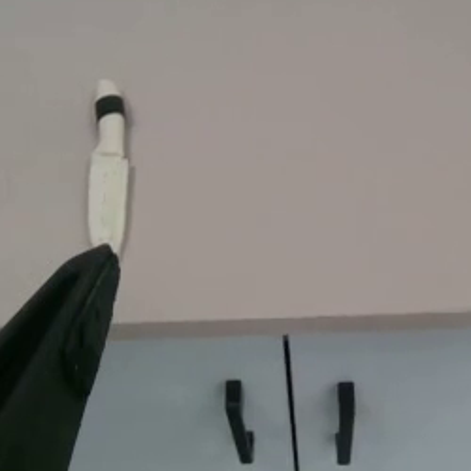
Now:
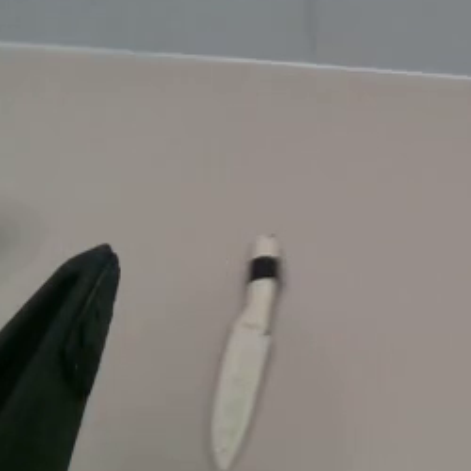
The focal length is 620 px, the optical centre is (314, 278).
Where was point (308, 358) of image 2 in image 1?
[168, 170]
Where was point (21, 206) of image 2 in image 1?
out of view
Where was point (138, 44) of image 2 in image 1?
out of view
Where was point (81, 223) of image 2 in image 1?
out of view
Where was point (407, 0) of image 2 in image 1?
out of view
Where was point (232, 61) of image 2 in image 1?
out of view
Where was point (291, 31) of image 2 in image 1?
out of view
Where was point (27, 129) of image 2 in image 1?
out of view
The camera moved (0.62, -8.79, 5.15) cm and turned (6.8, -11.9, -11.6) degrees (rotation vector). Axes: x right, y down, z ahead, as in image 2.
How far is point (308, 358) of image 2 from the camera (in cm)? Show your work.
Same point in image 1: (168, 170)
Lens distortion: small
Corrected for the turn = (168, 170) rotated by (-6.8, 11.9, 11.6) degrees = (316, 233)
Parallax in y = 233 - 358 = -125 px
Pixels from centre = 233 - 278 = -45 px
Depth = (focal length * move down - pixels from centre * move ahead) / parallax = (620 * (-8.79) - (-45) * 5.15) / (-125) = (-5449.8 - (-231.75)) / (-125) = -5218.05 / (-125) = 41.7 cm
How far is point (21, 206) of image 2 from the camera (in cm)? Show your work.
Same point in image 1: out of view, so can't triangulate
Depth: about 54.9 cm
